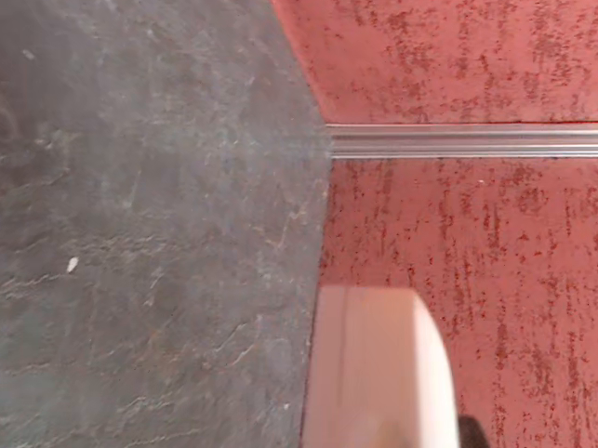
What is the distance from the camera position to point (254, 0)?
0.535m

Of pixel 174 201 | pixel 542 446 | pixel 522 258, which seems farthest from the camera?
pixel 522 258

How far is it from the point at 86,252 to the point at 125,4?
128mm

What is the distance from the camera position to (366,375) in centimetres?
7.7

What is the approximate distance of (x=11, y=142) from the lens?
0.288 m

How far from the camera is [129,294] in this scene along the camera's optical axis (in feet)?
1.268

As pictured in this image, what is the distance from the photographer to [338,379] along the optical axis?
0.077 meters

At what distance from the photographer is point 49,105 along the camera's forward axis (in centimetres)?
30.9

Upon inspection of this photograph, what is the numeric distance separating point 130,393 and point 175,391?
53 mm

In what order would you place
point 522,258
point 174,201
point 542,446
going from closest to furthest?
point 174,201, point 542,446, point 522,258

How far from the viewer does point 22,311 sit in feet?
1.003

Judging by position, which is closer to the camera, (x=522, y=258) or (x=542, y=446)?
(x=542, y=446)

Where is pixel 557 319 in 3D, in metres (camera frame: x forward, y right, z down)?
(0.747, 0.312, 0.104)

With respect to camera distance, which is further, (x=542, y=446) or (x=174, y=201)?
(x=542, y=446)

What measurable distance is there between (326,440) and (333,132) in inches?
31.81

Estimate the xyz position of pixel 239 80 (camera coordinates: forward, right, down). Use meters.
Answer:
(0.520, -0.047, -0.113)

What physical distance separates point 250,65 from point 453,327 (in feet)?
1.352

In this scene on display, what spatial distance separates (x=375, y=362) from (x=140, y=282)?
13.27 inches

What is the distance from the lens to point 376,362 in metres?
0.077

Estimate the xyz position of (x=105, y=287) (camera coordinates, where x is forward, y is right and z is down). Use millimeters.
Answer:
(364, -99, 27)

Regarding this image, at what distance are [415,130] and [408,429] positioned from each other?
2.588ft

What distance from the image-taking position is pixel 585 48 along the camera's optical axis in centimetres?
61.7
